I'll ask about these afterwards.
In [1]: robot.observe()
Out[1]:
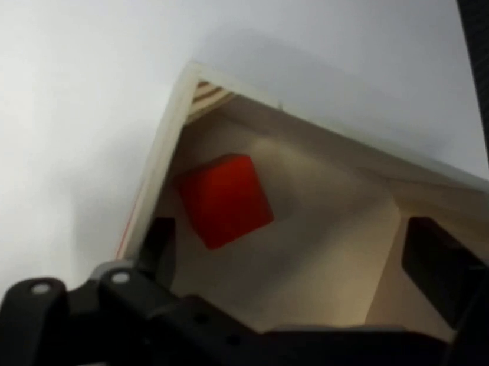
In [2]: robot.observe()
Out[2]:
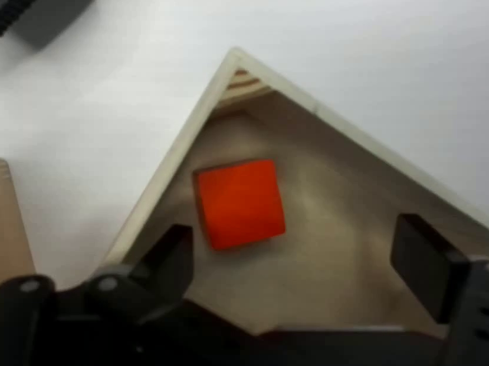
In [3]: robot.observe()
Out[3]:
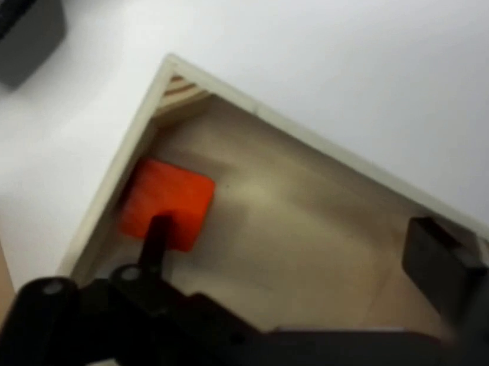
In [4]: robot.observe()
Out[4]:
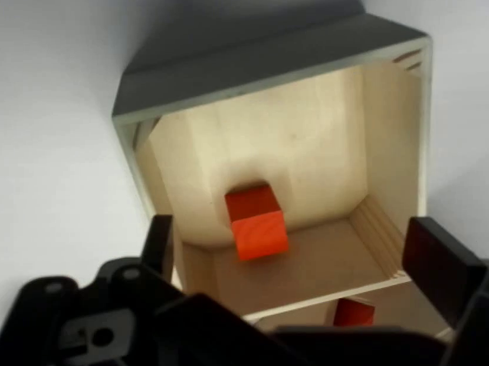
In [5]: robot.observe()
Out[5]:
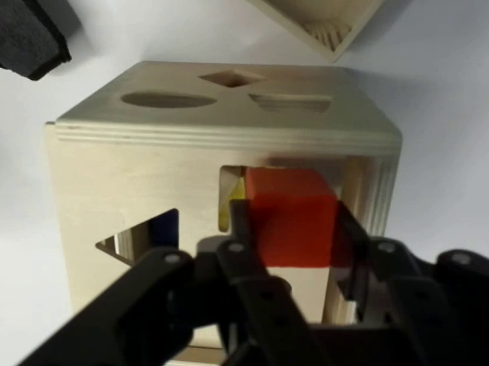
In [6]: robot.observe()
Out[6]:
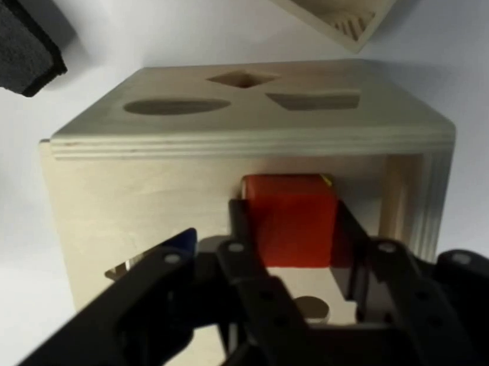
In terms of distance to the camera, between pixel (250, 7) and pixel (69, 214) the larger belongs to pixel (250, 7).
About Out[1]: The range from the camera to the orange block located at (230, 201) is 18.2cm.
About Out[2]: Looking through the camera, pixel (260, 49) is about 19.3cm away.
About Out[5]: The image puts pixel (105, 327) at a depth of 9.1cm.
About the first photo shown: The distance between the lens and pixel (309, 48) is 20.4cm.
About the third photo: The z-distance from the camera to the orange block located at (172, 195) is 17.2cm.
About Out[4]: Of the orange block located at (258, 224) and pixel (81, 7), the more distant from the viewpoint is the orange block located at (258, 224).
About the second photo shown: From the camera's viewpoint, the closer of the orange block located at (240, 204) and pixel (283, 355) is pixel (283, 355).
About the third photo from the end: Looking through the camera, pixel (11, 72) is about 20.7cm away.
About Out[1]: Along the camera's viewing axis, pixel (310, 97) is 20.7cm out.
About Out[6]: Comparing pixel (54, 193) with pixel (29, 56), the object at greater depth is pixel (29, 56).
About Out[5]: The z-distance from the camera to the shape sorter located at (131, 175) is 19.6cm.
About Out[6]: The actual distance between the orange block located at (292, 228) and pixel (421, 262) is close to 4.2cm.
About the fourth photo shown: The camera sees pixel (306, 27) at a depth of 22.7cm.
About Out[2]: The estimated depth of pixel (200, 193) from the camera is 17.4cm.
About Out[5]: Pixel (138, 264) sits 11.7cm from the camera.
